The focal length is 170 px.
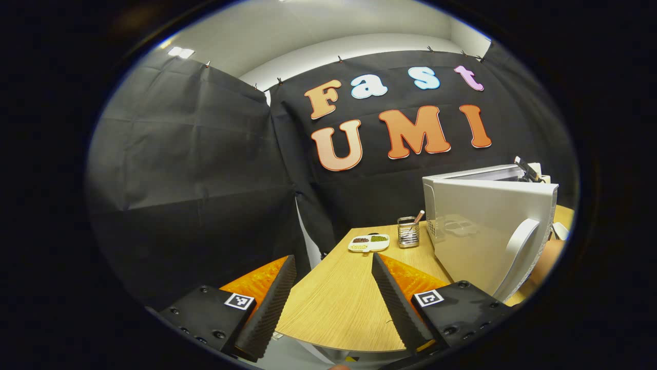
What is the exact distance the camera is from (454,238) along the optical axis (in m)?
0.273

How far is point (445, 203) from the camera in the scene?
12.63 inches

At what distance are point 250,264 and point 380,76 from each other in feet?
4.725

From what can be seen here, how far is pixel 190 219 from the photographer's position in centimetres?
43.4

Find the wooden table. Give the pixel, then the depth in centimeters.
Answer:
[339,303], 28.5 centimeters

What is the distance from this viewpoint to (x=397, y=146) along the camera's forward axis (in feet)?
2.682

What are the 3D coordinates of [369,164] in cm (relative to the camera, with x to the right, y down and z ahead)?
(24.0, -15.3, 90.4)

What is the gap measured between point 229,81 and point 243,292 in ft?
4.209

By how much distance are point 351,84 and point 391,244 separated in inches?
43.25

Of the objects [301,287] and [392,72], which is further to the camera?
[392,72]

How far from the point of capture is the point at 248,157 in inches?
31.59

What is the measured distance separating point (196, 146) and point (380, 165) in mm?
933

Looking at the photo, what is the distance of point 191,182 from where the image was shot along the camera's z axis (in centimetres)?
47.2

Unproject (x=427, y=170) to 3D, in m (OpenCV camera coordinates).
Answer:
(0.546, -0.112, 0.778)

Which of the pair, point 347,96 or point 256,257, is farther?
point 347,96

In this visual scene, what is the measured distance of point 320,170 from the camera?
1.056m

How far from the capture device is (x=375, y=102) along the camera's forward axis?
83.8 cm

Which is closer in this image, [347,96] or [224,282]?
[224,282]

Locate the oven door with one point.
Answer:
(488, 232)
